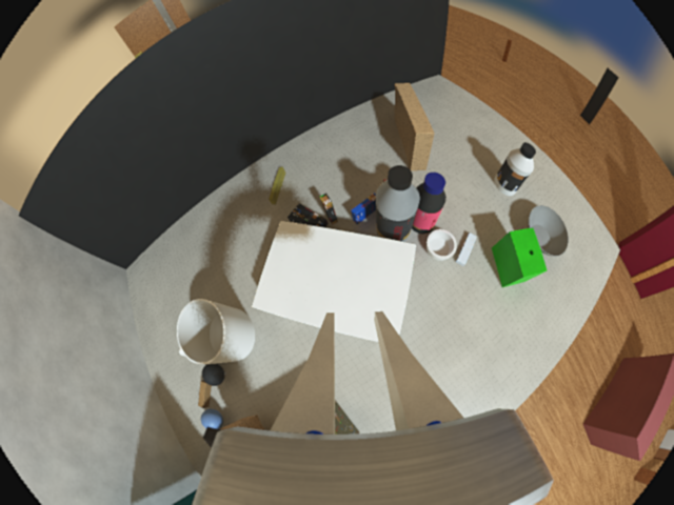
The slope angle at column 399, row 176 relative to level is 0°.
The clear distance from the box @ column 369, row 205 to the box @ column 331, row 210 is 0.026 m.
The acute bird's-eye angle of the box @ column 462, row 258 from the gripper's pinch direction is 55°.
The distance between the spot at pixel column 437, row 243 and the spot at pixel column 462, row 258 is 0.051 m.
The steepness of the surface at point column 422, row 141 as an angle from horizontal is 90°.
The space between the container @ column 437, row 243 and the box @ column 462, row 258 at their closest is 0.012 m.
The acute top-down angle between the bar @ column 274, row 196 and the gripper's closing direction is 80°.
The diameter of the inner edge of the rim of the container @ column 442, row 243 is 0.043 m.
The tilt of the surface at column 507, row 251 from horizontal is 90°.
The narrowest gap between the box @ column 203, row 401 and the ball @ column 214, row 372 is 0.006 m.
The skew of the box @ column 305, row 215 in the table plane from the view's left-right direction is 37°.
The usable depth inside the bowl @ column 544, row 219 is 0.035 m.
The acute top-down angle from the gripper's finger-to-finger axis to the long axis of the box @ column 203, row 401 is 79°.
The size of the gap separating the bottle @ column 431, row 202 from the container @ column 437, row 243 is 0.008 m.
